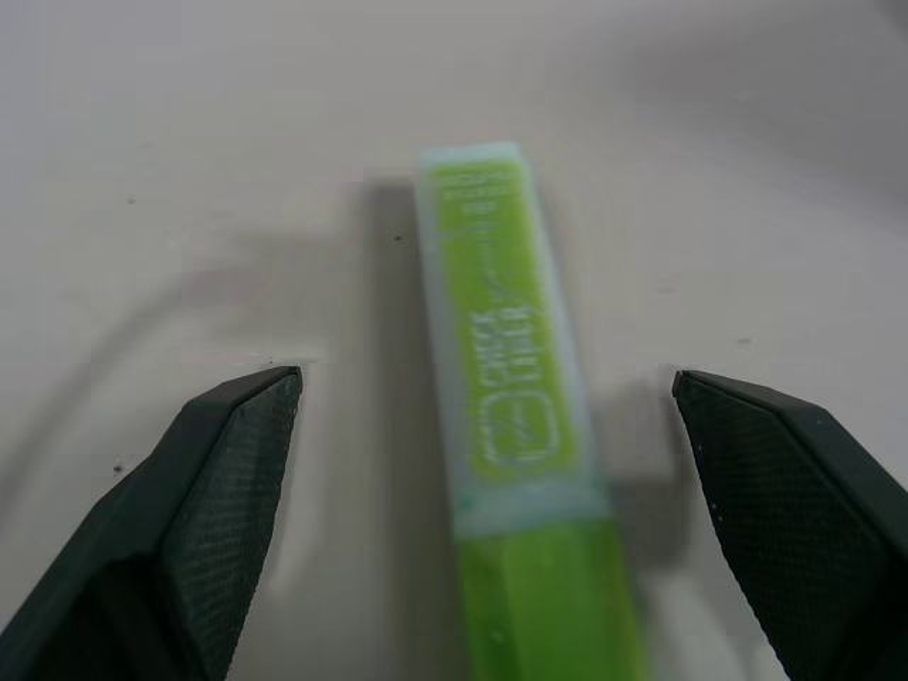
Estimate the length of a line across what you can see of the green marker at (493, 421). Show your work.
True size ≈ 2.3 cm
Endpoints: (443, 429), (586, 408)
Apparent size = √((586 − 443)² + (429 − 408)²) = 145 px
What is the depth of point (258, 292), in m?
0.121
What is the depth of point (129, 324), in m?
0.117
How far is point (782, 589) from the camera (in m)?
0.072
